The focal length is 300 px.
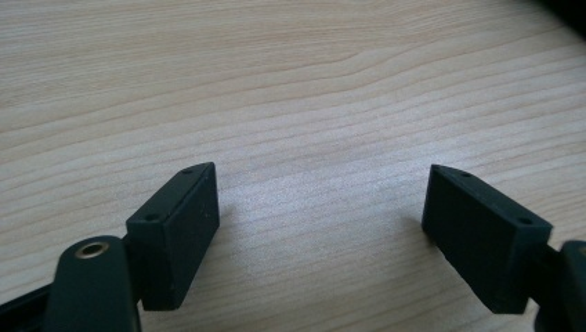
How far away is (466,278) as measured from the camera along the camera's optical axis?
0.075m

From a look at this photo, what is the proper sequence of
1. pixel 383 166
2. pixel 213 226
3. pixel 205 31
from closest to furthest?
pixel 213 226 < pixel 383 166 < pixel 205 31

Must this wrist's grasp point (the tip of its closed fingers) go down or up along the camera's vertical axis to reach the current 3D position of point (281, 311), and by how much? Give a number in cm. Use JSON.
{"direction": "down", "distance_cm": 3.9}

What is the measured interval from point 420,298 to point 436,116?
0.247ft

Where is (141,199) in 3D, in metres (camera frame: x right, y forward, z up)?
(-0.056, 0.110, -0.013)

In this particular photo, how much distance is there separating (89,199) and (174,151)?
1.38 inches

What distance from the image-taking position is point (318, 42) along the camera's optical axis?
15.1cm

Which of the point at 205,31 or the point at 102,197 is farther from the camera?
the point at 205,31

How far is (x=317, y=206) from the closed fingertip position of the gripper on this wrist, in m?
0.009

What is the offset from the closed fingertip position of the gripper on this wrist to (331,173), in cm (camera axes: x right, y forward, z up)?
(0.5, 0.4, 0.4)

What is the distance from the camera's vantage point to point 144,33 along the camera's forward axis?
0.502 ft

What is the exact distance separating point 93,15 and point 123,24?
0.76 inches

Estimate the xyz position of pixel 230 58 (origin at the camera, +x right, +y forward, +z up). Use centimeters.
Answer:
(-3.0, 14.5, 5.2)

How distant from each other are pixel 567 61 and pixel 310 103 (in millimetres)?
129

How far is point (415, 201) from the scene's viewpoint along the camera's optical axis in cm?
11.1

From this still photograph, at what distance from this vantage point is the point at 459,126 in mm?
127

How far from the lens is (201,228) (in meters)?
0.078

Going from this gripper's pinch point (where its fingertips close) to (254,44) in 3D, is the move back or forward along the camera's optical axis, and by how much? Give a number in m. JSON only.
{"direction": "forward", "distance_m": 0.037}

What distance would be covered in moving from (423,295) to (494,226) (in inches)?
1.66

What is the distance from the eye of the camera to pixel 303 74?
0.141 metres

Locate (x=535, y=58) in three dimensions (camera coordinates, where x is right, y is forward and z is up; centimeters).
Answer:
(12.0, 14.6, 5.3)

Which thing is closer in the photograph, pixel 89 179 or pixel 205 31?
pixel 89 179

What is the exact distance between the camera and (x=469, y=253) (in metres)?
0.073

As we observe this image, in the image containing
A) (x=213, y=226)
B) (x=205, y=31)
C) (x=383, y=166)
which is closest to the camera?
(x=213, y=226)

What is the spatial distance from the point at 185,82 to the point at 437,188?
0.373 feet

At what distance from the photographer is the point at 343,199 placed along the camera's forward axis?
4.37 inches

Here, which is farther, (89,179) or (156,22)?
(156,22)
